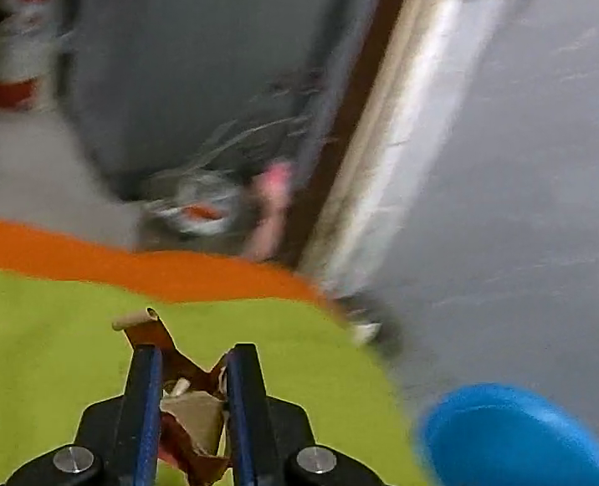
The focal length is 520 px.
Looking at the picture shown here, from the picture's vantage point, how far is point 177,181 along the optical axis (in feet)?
3.42

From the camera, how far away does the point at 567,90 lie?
71.5 cm

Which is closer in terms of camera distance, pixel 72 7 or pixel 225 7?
pixel 225 7

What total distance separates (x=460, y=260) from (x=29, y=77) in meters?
1.25

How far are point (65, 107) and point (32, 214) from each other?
1.693ft

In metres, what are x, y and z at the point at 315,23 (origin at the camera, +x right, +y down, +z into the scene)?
(0.054, -0.499, 1.109)

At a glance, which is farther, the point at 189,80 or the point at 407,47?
the point at 189,80

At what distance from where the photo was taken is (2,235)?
9.86 inches

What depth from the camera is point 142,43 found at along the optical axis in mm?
925

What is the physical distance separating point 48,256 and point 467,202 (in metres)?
0.79

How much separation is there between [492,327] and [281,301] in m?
0.65

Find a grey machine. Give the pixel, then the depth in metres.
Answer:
(220, 1), 0.956 metres

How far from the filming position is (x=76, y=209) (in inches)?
42.46

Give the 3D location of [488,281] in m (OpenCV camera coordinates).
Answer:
(0.337, 0.067, 0.862)

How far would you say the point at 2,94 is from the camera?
4.181 ft

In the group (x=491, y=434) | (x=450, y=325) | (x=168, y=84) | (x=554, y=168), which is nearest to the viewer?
(x=491, y=434)

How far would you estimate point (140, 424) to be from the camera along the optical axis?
0.262 feet

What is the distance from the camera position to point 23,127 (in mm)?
1264
